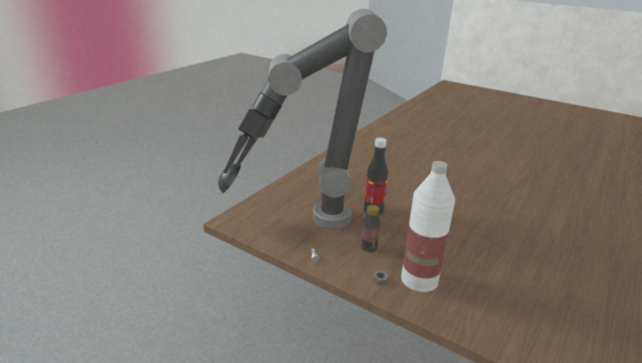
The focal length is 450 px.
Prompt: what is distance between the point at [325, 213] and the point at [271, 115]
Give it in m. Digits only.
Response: 0.32

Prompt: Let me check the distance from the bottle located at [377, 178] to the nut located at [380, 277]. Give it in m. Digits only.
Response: 0.30

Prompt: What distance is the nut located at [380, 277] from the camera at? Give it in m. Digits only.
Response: 1.09

